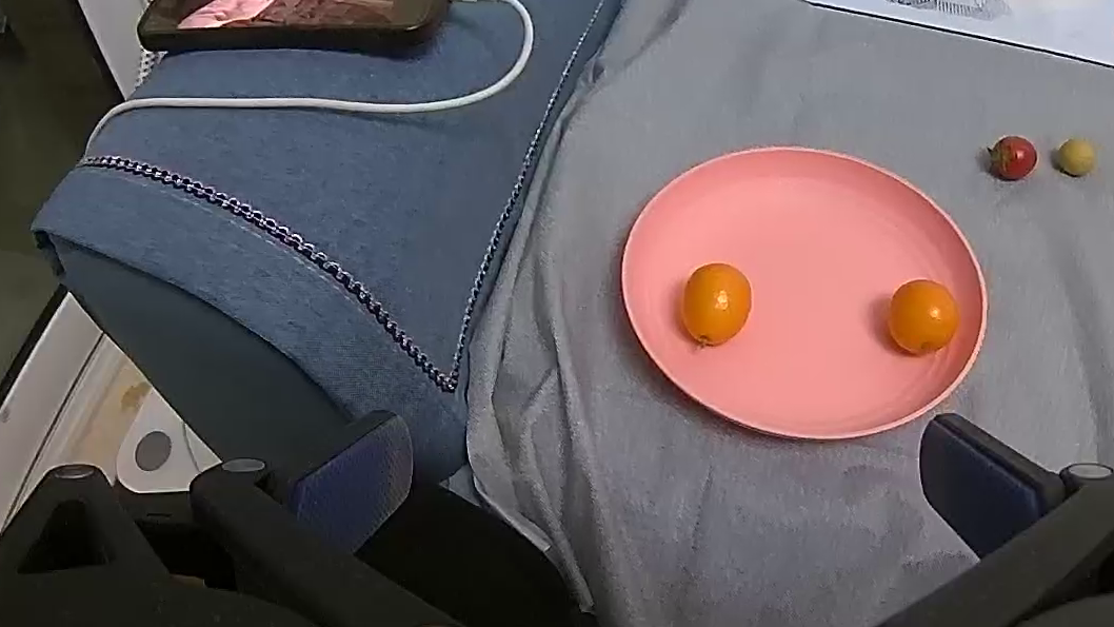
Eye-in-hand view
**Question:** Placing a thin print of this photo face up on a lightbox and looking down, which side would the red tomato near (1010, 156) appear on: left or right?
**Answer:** Right.

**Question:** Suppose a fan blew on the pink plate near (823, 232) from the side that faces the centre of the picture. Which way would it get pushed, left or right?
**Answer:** Right.

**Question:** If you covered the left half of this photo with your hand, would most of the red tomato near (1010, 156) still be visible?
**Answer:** Yes.

